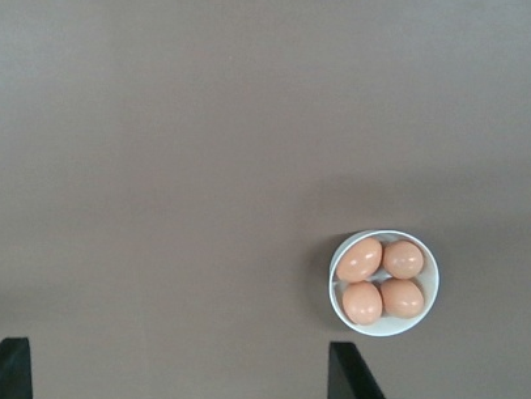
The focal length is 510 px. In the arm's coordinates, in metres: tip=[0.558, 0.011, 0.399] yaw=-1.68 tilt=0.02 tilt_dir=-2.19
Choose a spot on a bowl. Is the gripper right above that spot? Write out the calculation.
Bowl: pixel (387, 326)
Where the gripper would land: (199, 177)
Offset right in the image ≈ 0.202 m
Offset up in the image ≈ -0.162 m
Image right, in the arm's axes = (cos(yaw), sin(yaw)) = (cos(-1.68), sin(-1.68)) = (-0.109, -0.994)
Image up, in the arm's axes = (-sin(yaw), cos(yaw)) = (0.994, -0.109)
Move = offset right × image right + offset up × image up = 0.202 × (-0.109, -0.994) + (-0.162) × (0.994, -0.109) = (-0.183, -0.183) m
Target = tip + move = (0.558, 0.011) + (-0.183, -0.183) = (0.375, -0.172) m
Distance to move = √((-0.183)² + (-0.183)²) = 0.259 m
Lined up (within 0.02 m)? 0.259 ≥ 0.02, so no
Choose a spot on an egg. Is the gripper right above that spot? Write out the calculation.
Egg: pixel (359, 263)
Where the gripper would land: (199, 177)
Offset right in the image ≈ 0.168 m
Offset up in the image ≈ -0.089 m
Image right, in the arm's axes = (cos(yaw), sin(yaw)) = (cos(-1.68), sin(-1.68)) = (-0.109, -0.994)
Image up, in the arm's axes = (-sin(yaw), cos(yaw)) = (0.994, -0.109)
Move = offset right × image right + offset up × image up = 0.168 × (-0.109, -0.994) + (-0.089) × (0.994, -0.109) = (-0.107, -0.157) m
Target = tip + move = (0.558, 0.011) + (-0.107, -0.157) = (0.451, -0.146) m
Distance to move = √((-0.107)² + (-0.157)²) = 0.190 m
Lined up (within 0.02 m)? 0.190 ≥ 0.02, so no
